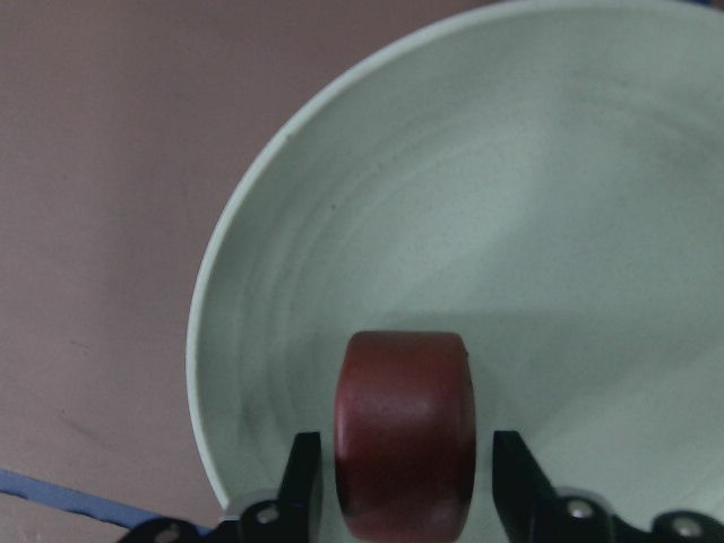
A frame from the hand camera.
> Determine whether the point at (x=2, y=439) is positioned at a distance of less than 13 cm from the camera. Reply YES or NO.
NO.
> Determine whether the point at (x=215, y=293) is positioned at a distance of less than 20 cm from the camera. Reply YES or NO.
YES.
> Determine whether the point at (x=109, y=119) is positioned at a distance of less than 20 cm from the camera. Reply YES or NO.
YES.
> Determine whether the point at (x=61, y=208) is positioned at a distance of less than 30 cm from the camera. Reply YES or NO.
YES.
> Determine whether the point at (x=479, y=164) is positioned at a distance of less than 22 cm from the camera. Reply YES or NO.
YES.
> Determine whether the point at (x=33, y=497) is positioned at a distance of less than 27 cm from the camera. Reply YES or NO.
YES.
